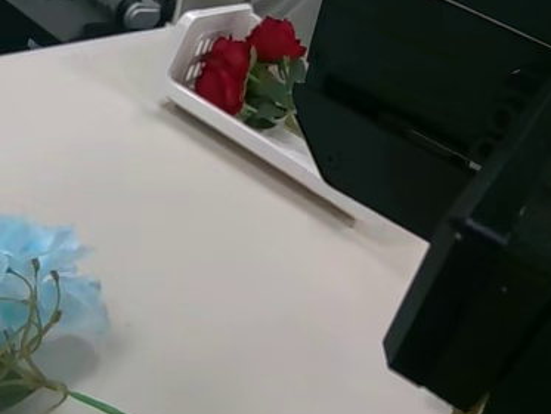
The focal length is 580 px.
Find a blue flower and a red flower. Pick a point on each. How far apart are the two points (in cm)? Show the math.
Blue flower: pixel (80, 303), depth ≈ 37.9 cm
Red flower: pixel (269, 40), depth ≈ 84.5 cm
Offset across the image ≈ 32.3 cm
Depth offset = 84.5 - 37.9 = 46.6 cm
Straight-line distance = sqrt(offset across the image^2 + depth offset^2) = sqrt(32.3^2 + 46.6^2) = 56.7 cm
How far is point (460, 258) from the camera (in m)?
0.066
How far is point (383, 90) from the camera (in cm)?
11.7
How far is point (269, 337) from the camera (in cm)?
51.8
